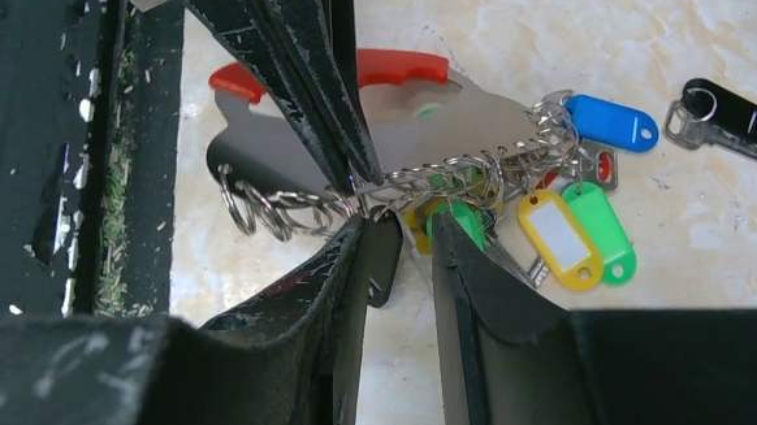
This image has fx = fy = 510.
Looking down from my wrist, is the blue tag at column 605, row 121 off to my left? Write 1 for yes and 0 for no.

0

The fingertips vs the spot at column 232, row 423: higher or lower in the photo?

higher

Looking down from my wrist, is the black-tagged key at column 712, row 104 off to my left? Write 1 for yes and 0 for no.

0

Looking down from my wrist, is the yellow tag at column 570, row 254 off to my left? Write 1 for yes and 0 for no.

0

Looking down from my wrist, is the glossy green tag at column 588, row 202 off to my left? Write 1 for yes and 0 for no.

0

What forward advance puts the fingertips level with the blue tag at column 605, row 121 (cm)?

8.9 centimetres

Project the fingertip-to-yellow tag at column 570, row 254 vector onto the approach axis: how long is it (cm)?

3.2 centimetres

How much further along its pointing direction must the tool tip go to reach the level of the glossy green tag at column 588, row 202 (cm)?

5.3 centimetres

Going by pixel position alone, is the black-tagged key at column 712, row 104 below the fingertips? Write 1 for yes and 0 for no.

0

